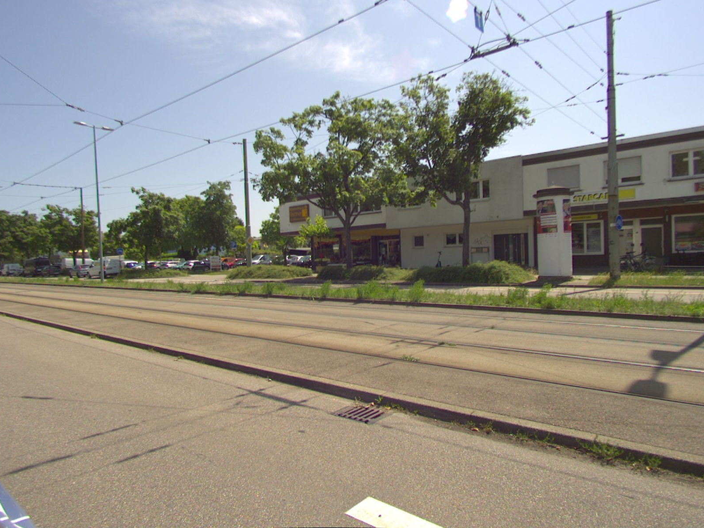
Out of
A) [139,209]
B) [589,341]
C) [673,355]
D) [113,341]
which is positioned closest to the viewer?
[673,355]

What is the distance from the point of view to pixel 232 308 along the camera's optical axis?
13867mm

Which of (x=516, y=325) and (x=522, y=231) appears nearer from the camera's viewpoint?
(x=516, y=325)

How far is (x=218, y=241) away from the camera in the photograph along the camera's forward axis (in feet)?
155

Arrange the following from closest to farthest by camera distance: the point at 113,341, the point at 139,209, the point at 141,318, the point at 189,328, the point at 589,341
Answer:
the point at 589,341 < the point at 113,341 < the point at 189,328 < the point at 141,318 < the point at 139,209

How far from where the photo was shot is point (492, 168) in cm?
2837

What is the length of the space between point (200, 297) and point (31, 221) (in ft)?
226

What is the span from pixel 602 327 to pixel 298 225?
32776 millimetres

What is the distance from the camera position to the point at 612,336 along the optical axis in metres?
7.50

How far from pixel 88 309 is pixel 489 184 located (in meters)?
23.5

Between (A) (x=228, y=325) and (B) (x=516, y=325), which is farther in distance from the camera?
(A) (x=228, y=325)

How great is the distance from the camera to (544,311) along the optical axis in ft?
33.1

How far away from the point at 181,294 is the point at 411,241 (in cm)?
1951

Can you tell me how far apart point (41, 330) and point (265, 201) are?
54.1 ft

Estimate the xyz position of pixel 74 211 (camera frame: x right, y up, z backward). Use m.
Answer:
(-36.60, 6.74, -56.28)

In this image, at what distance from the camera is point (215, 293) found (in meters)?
18.3

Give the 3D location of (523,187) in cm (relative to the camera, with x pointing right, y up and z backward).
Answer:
(1043, 451, -2725)

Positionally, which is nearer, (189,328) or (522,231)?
(189,328)

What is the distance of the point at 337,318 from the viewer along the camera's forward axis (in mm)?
10755

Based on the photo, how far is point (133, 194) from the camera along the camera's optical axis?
46.2 meters

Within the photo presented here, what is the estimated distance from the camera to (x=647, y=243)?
26.0 m

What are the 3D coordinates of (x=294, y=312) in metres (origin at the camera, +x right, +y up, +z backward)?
(-1.62, -1.31, -12.20)

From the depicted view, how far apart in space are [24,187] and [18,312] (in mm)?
10483
